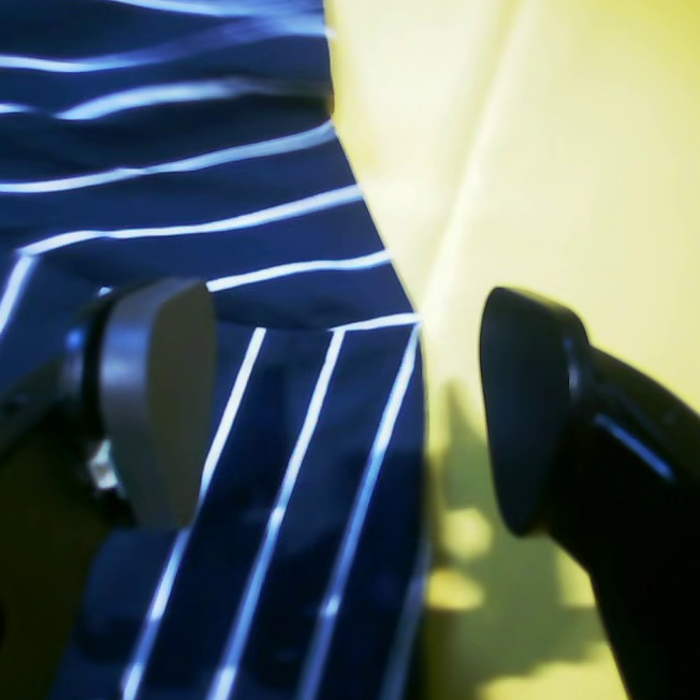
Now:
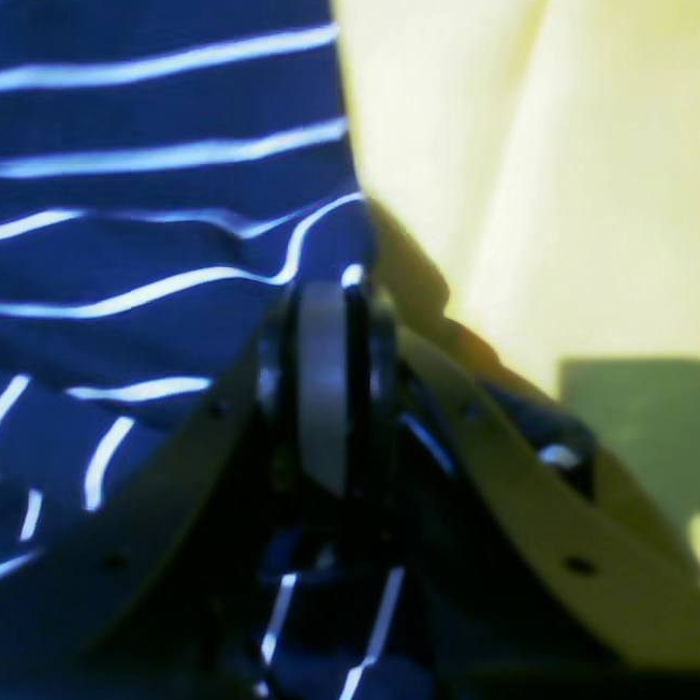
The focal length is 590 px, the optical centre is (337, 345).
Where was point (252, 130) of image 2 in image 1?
[240, 262]
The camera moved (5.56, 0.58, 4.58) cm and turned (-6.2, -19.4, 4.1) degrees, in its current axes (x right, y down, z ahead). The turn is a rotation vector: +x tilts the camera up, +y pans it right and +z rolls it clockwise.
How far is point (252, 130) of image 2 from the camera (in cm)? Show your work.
Same point in image 1: (240, 262)
Lens distortion: small
With the camera's turn undone = (240, 262) rotated by (6.2, 19.4, -4.1) degrees = (434, 195)
Parallax in x = 434 - 252 = 182 px
Pixels from centre = 434 - 337 = 97 px
Depth = (focal length × move right - pixels from centre × move ahead) / parallax = (590 × 5.56 - 97 × 4.58) / 182 = (3280.4 - 444.26) / 182 = 2836.14 / 182 = 15.6 cm
